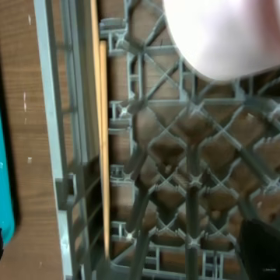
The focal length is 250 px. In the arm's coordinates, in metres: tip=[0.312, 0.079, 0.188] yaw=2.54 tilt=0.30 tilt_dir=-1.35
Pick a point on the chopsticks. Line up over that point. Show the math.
Chopsticks: pixel (102, 140)
Where the gripper would land: (159, 132)
Offset right in the image ≈ -0.058 m
Offset up in the image ≈ -0.007 m
Image right, in the arm's axes = (cos(yaw), sin(yaw)) = (cos(2.54), sin(2.54)) = (-0.824, 0.566)
Image up, in the arm's axes = (-sin(yaw), cos(yaw)) = (-0.566, -0.824)
Move = offset right × image right + offset up × image up = -0.058 × (-0.824, 0.566) + (-0.007) × (-0.566, -0.824) = (0.052, -0.027) m
Goal = tip + move = (0.312, 0.079) + (0.052, -0.027) = (0.364, 0.052) m
Length of the move = √(0.052² + (-0.027)²) = 0.059 m
Lined up before moving (within 0.02 m)? 0.059 ≥ 0.02, so no
